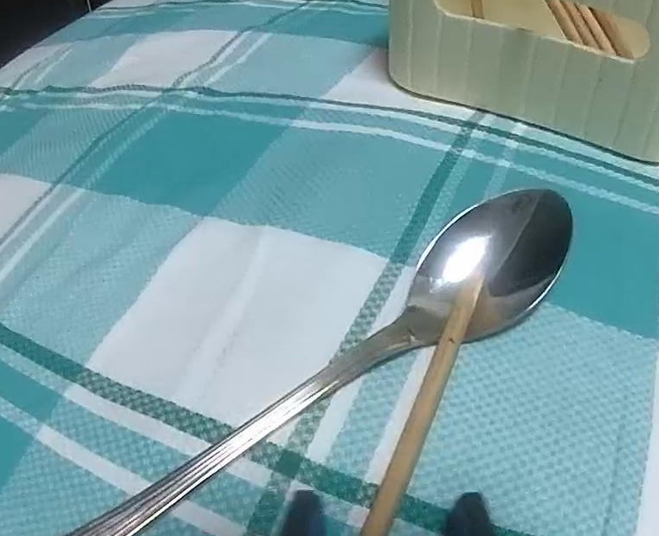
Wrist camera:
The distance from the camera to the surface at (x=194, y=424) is 136 mm.
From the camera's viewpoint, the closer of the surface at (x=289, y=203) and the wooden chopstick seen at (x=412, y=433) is the wooden chopstick seen at (x=412, y=433).
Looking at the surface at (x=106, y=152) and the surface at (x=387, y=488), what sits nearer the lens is the surface at (x=387, y=488).
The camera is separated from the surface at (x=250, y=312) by 163 mm.
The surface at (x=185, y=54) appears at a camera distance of 327 mm.
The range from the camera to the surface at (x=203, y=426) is 135 mm.
